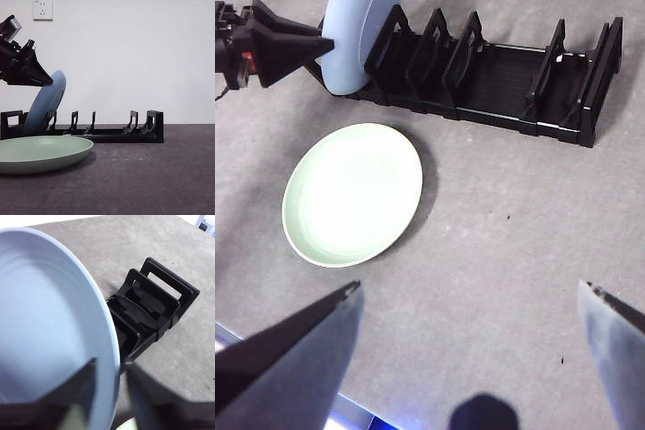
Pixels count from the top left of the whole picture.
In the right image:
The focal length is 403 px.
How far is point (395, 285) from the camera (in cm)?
48.8
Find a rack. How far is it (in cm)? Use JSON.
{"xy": [498, 75], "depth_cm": 54.1}
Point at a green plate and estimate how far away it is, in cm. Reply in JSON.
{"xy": [352, 194], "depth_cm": 55.1}
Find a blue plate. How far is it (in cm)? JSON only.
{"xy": [354, 40], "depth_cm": 47.2}
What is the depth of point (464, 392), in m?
0.424
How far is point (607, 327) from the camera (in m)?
0.113
